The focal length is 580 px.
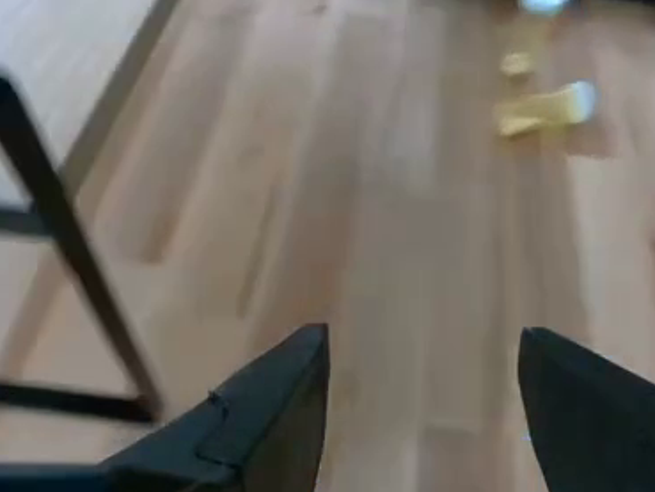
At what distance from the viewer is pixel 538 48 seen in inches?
16.47

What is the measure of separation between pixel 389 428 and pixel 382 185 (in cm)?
14.1

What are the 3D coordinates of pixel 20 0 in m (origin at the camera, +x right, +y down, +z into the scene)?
(-0.088, -0.071, 0.175)

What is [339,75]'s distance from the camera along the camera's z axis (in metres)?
0.385

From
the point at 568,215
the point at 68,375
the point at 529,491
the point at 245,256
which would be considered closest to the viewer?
the point at 529,491

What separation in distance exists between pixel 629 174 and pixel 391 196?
0.158 metres

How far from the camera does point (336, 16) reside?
1.381 feet

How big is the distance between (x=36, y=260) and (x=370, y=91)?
218 millimetres

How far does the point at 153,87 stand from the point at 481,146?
207 millimetres

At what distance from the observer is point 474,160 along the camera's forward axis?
13.67 inches

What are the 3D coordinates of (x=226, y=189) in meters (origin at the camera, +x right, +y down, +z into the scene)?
(-0.055, -0.031, 0.323)

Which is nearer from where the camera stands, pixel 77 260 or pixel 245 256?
pixel 77 260

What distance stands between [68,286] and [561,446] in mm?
253

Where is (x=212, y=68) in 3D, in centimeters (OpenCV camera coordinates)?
(-7.3, -11.4, 38.0)

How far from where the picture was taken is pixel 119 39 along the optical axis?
0.553 feet

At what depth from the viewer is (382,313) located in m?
0.284

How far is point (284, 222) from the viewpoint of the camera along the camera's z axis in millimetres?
312

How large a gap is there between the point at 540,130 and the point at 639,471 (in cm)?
33.6

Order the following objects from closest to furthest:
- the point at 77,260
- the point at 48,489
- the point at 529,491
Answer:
1. the point at 48,489
2. the point at 77,260
3. the point at 529,491

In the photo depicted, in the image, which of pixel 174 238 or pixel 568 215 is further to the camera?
pixel 568 215

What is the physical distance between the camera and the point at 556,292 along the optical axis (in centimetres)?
29.6

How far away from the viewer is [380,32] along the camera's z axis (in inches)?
16.30

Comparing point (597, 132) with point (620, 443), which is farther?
point (597, 132)
